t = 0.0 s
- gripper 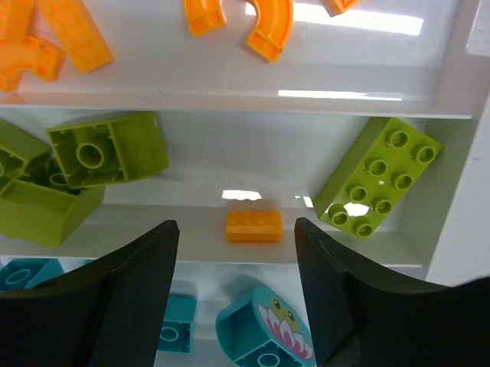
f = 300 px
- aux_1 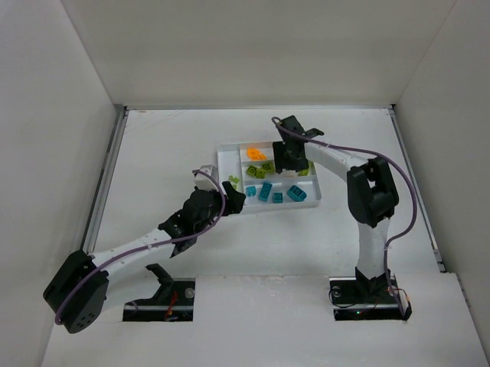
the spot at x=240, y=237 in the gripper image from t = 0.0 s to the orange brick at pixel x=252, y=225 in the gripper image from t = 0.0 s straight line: 1 cm.
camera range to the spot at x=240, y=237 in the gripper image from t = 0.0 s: 17 cm.
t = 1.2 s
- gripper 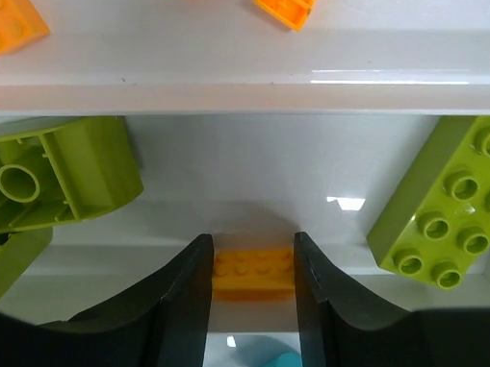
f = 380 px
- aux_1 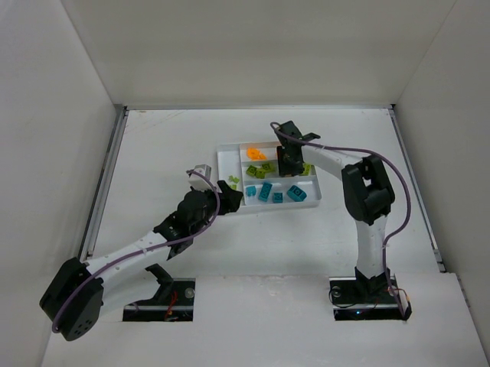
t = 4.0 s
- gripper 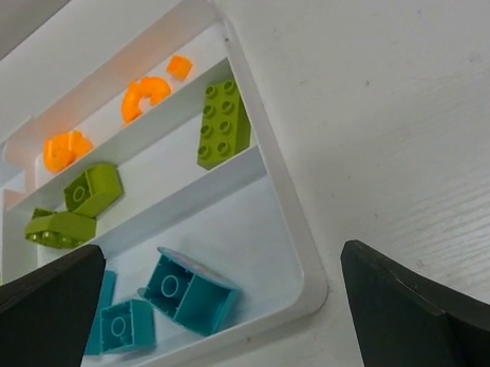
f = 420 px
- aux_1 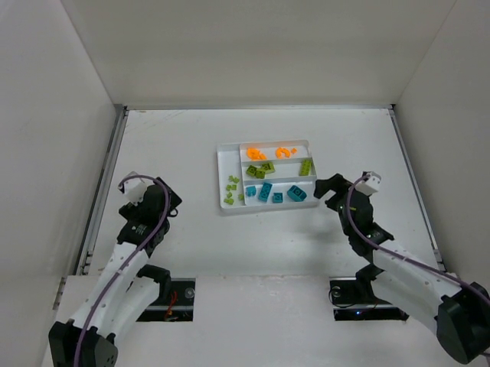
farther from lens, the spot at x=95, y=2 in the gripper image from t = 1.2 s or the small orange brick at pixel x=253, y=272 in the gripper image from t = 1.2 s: The small orange brick at pixel x=253, y=272 in the gripper image from t = 1.2 s.
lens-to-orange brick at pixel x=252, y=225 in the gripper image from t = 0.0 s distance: 17 cm.
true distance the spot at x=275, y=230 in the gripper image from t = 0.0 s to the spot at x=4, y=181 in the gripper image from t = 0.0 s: 14 cm.
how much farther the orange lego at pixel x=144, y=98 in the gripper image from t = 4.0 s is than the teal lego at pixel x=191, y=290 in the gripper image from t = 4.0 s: 14 cm.
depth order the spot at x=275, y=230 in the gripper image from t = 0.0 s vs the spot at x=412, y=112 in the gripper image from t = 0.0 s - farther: The spot at x=275, y=230 in the gripper image from t = 0.0 s.
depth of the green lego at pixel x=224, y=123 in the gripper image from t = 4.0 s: 30 cm.
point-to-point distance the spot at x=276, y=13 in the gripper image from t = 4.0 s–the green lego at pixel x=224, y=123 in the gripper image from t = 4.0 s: 11 cm.
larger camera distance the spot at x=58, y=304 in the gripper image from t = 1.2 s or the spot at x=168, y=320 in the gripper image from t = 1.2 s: The spot at x=58, y=304 in the gripper image from t = 1.2 s.
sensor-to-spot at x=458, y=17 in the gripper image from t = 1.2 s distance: 12 cm.
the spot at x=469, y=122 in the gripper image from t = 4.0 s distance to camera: 23 cm.
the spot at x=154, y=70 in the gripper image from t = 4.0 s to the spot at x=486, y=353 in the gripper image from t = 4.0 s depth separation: 32 cm.
